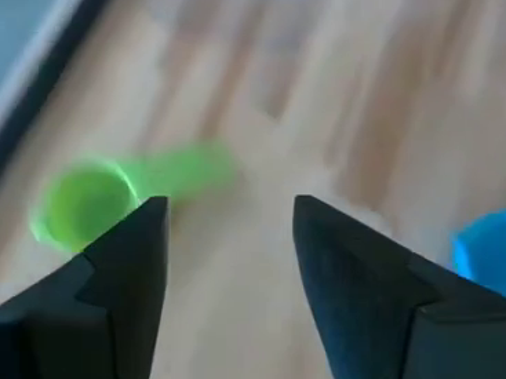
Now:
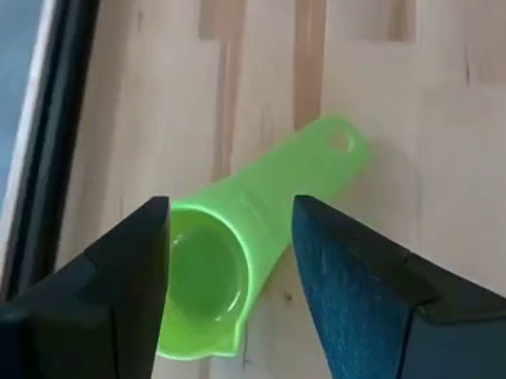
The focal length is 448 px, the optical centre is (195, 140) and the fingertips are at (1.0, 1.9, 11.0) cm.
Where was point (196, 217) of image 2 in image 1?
[111, 174]
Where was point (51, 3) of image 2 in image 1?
[63, 9]
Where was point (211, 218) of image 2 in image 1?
[119, 178]
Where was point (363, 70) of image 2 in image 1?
[246, 126]
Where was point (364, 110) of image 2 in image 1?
[239, 149]
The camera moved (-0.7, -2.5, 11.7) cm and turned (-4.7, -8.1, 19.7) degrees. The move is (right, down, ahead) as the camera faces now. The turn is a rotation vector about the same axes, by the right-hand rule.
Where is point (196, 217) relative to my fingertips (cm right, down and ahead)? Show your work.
Match in image 1: (111, 174)
Lens distortion: small
With the camera's turn undone = (111, 174) rotated by (4.7, 8.1, -19.7) degrees = (184, 153)
Parallax in y = 153 - 217 = -64 px
Pixels from centre = 153 - 140 = 13 px
Depth = (focal length * move down - pixels from centre * move ahead) / parallax = (448 * (-2.5) - 13 * 11.7) / (-64) = (-1120 - 152.1) / (-64) = -1272.1 / (-64) = 19.9 cm
Right of the camera = (x - centre x) * depth / focal length = (196 - 195) * 19.9 / 448 = 0.0 cm
Down from the camera = (y - centre y) * depth / focal length = (217 - 140) * 19.9 / 448 = 3.4 cm
Offset = (right, down, depth) - fingertips = (0.0, 3.4, 19.9) - (1.0, 1.9, 11.0) = (-1.0, 1.5, 8.9) cm
Would the fingertips close on that exact spot? no
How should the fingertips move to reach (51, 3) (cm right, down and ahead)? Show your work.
Match in image 1: (63, 9)
Lens distortion: small
With the camera's turn undone = (63, 9) rotated by (4.7, 8.1, -19.7) degrees = (85, 16)
Parallax in x = 85 - 51 = 34 px
Pixels from centre = 85 - 195 = -110 px
Depth = (focal length * move right - pixels from centre * move ahead) / parallax = (448 * (-0.7) - (-110) * 11.7) / 34 = (-313.6 - (-1287)) / 34 = 973.4 / 34 = 28.6 cm
Right of the camera = (x - centre x) * depth / focal length = (51 - 195) * 28.6 / 448 = -9.2 cm
Down from the camera = (y - centre y) * depth / focal length = (3 - 140) * 28.6 / 448 = -8.7 cm
Offset = (right, down, depth) - fingertips = (-9.2, -8.7, 28.6) - (1.0, 1.9, 11.0) = (-10.2, -10.6, 17.6) cm
Would the fingertips close on that exact spot? no
